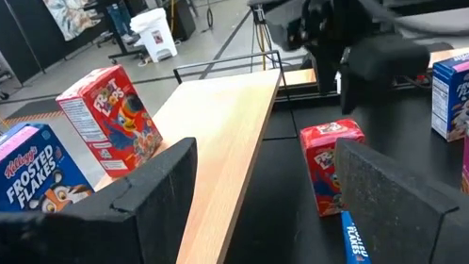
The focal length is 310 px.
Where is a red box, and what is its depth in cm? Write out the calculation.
Location: (101, 104)
Endpoints: (84, 139), (140, 101)
Apparent span = √((140 − 84)² + (139 − 101)²) = 68 px
Physical span ≈ 7.8 cm
Distance = focal length × physical span / apparent span = 310 × 7.8 / 68 = 35.6 cm
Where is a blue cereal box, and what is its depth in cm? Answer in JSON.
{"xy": [20, 175], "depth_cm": 24.1}
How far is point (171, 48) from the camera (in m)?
3.862
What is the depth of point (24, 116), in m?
3.323
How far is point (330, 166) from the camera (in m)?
0.379
